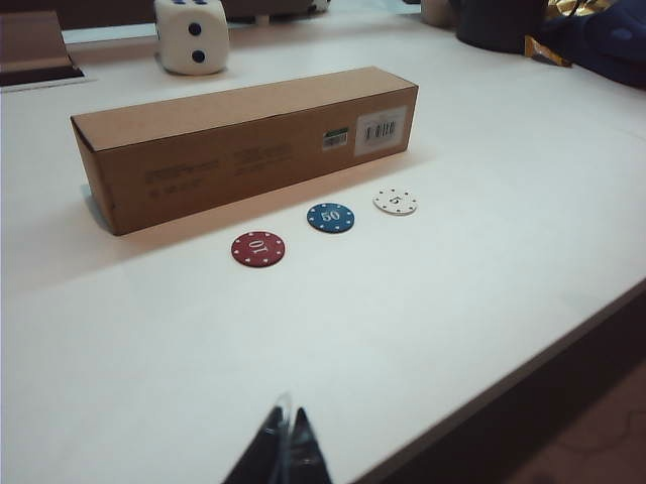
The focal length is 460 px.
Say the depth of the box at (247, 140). 358 mm
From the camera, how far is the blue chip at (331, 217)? 371 mm
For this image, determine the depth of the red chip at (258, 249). 332 mm
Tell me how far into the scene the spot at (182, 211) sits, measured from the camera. 356 mm
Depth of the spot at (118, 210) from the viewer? 325 mm
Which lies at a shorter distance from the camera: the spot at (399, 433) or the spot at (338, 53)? the spot at (399, 433)
